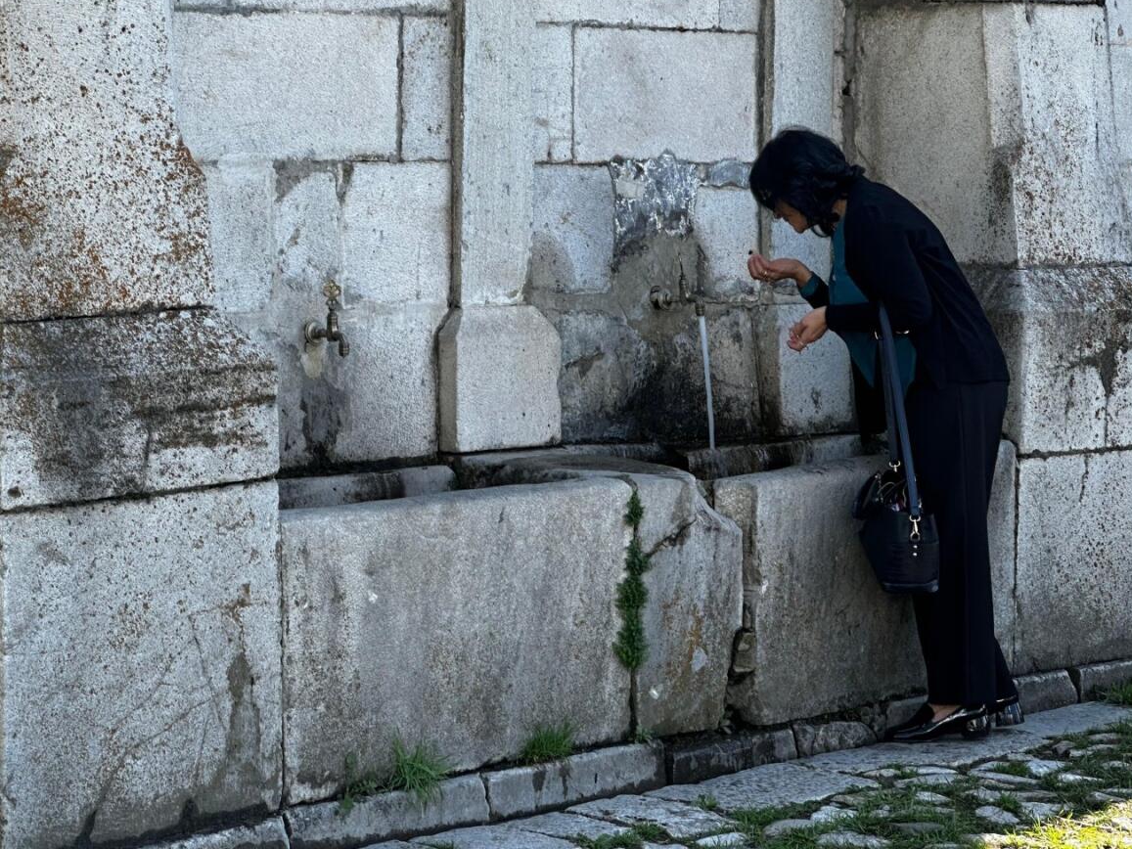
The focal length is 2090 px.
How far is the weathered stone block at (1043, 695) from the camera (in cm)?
639.5
